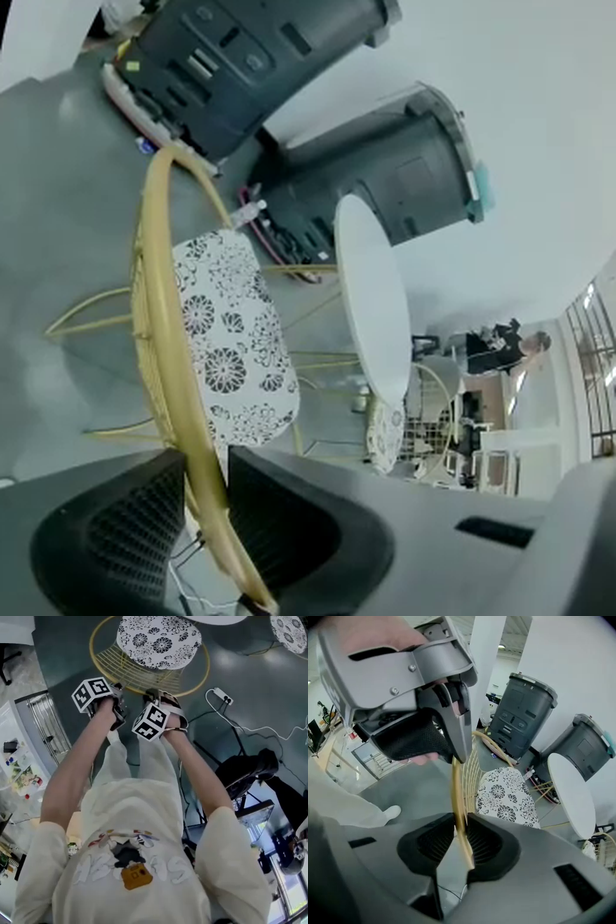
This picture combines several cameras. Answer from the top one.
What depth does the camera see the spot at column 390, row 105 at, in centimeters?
103.0 centimeters

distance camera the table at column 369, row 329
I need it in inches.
20.2 inches

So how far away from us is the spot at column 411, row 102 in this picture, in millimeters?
930 millimeters

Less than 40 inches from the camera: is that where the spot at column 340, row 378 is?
no

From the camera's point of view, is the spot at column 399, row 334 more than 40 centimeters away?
yes

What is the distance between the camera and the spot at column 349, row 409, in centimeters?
196.7 centimeters

